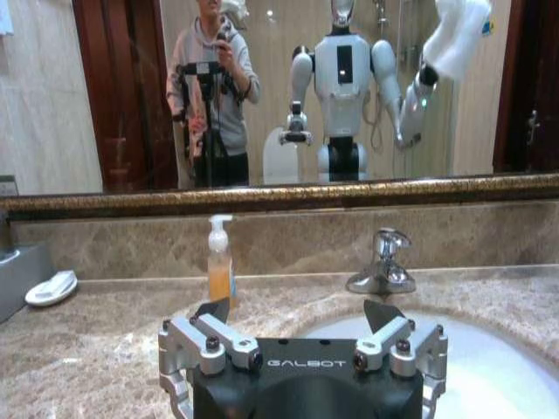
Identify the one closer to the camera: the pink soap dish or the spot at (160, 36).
I can't spot any pink soap dish.

Where in the image do you see an orange soap bottle, and how far from the camera (in cm)?
(220, 262), 49.9 cm

What distance is the white soap dish from the camera at, in cm?
about 56.0 cm

depth from camera for the spot at (262, 36)
(Unit: cm)
about 249.8 cm

